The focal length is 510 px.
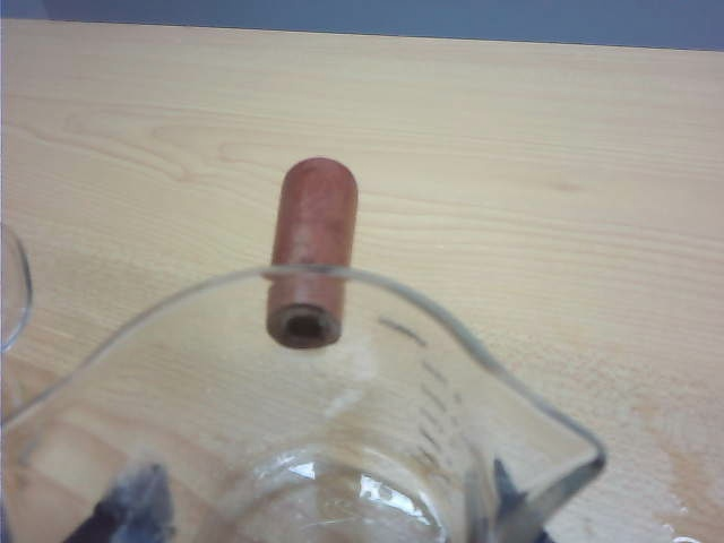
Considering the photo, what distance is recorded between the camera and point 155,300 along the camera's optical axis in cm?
17.2

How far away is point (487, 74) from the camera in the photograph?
12.47 inches

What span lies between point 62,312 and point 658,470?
177 millimetres

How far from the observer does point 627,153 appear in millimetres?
227

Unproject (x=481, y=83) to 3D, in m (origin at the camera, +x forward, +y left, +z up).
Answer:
(0.307, -0.067, 0.111)

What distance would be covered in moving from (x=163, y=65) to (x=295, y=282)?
351mm

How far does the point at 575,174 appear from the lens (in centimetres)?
21.7

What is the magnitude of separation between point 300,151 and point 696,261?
0.17 metres

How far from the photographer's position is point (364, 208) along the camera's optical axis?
208mm

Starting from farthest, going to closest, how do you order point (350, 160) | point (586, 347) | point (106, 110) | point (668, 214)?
point (106, 110) → point (350, 160) → point (668, 214) → point (586, 347)

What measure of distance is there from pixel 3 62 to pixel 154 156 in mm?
272

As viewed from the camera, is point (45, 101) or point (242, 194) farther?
point (45, 101)

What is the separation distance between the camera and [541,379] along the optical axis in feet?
0.45

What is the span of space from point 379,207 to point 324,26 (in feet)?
0.94

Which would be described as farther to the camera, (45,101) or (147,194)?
(45,101)

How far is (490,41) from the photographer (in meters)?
0.37

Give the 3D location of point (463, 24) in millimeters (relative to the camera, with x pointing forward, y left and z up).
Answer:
(385, -71, 183)

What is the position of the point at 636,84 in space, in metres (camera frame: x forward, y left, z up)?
(0.287, -0.148, 0.103)

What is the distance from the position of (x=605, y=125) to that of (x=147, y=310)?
8.67 inches

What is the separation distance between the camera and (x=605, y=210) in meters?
0.19

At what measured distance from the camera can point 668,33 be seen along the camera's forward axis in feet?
1.10

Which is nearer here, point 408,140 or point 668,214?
point 668,214

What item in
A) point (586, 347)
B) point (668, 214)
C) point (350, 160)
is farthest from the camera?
point (350, 160)
